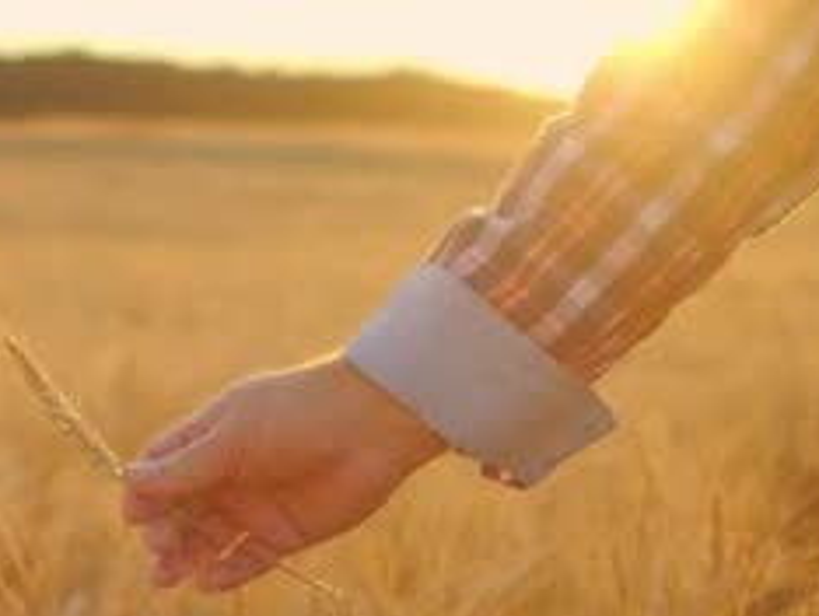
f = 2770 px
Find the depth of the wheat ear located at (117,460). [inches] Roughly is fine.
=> 47 inches
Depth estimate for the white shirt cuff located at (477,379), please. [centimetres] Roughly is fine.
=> 127 centimetres
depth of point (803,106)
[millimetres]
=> 1226 millimetres
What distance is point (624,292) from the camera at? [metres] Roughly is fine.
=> 1.25 metres
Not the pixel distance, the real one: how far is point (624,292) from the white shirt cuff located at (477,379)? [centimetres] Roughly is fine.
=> 8 centimetres
